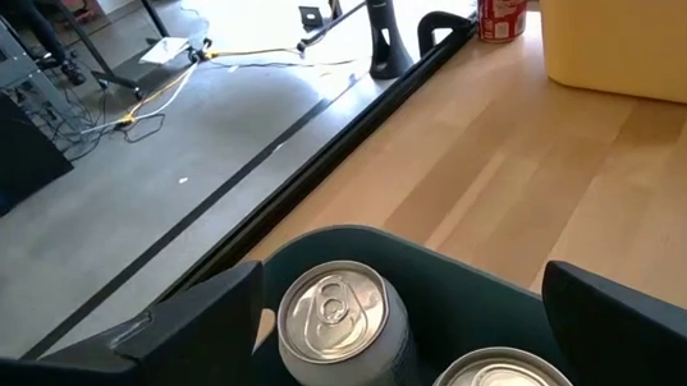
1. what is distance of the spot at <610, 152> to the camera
38.8 centimetres.
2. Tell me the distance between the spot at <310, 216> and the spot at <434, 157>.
14.8 centimetres.
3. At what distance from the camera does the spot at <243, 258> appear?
41.3 centimetres.
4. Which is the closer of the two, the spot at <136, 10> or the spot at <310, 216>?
The spot at <310, 216>.
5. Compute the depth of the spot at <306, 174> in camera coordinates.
46.0 centimetres.
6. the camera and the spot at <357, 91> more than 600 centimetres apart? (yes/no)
No.
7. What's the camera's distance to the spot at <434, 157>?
44.8 centimetres.
